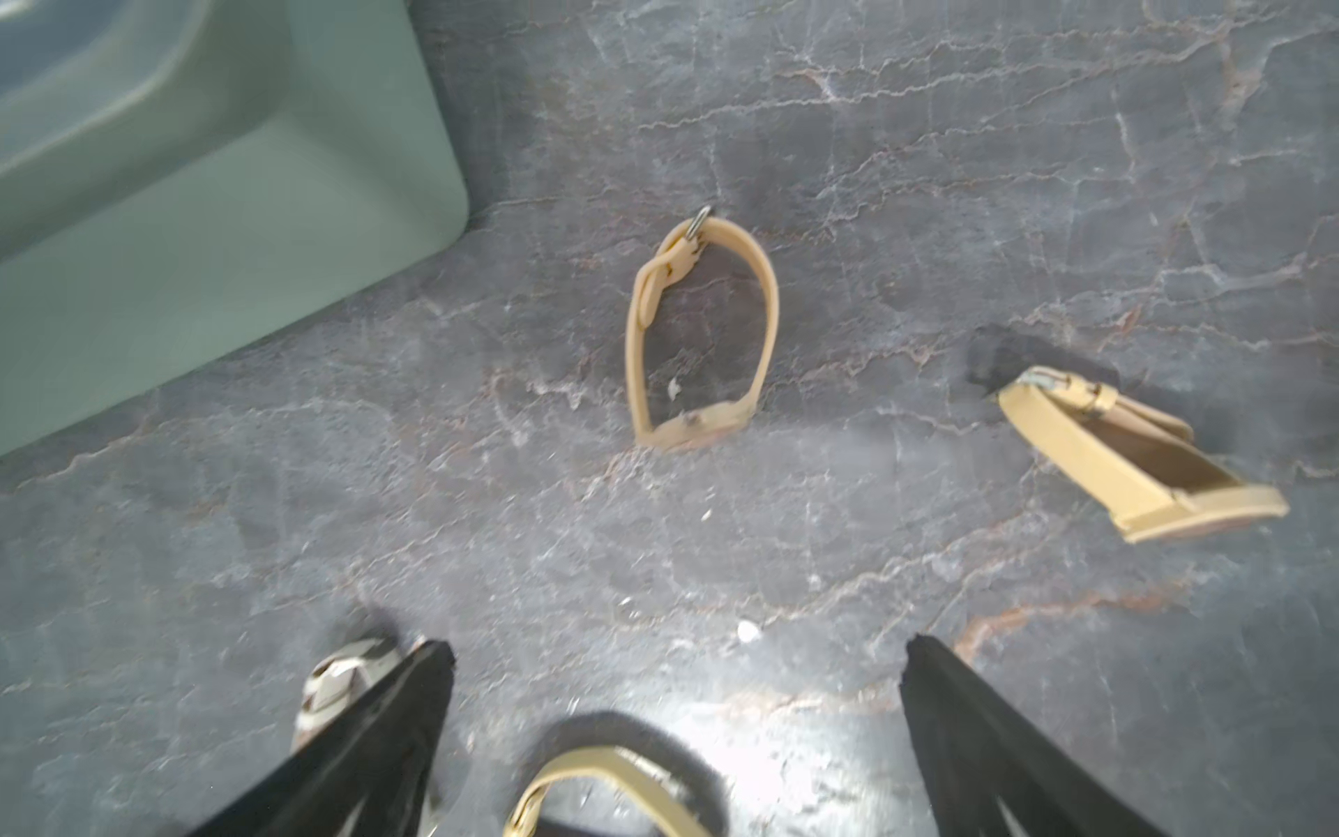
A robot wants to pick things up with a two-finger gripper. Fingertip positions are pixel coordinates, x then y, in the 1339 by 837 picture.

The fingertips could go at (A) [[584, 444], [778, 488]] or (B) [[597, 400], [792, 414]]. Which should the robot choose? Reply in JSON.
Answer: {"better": "B", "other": "slips"}

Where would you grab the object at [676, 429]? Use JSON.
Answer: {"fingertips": [[604, 317], [801, 352]]}

